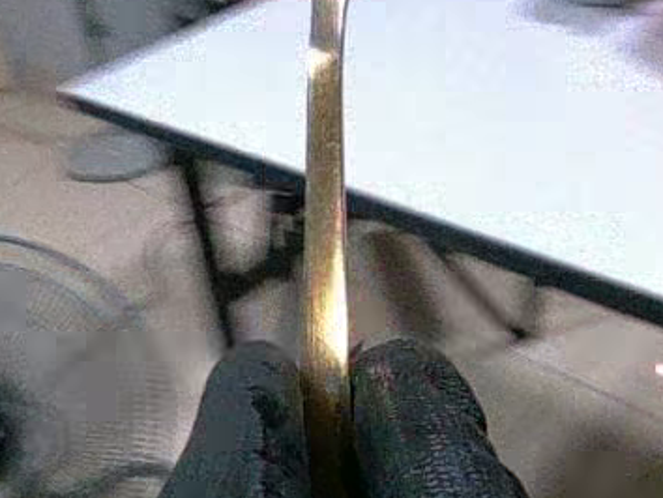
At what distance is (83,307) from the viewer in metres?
0.805

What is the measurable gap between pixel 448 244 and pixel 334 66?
0.237 metres

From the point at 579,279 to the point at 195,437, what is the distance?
0.256 metres

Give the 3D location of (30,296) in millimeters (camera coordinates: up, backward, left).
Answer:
(-53, -808, 331)

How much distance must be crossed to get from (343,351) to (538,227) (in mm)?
262

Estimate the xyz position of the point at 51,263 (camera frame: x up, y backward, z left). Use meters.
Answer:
(-0.015, -0.791, 0.300)

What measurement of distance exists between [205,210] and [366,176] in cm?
31.1

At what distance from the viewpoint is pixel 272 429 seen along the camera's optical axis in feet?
0.237

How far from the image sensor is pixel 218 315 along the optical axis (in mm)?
686

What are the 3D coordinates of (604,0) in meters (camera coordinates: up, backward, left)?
(0.163, -0.530, -0.179)

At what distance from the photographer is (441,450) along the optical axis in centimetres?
6.8

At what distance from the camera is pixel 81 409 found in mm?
822

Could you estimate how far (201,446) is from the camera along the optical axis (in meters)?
0.071

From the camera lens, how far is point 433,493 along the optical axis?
0.209ft

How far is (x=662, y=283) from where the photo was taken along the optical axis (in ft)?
0.963

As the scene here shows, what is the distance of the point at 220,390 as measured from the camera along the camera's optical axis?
3.17 inches

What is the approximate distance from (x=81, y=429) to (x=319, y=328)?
0.816 meters

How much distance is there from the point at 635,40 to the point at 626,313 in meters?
0.252
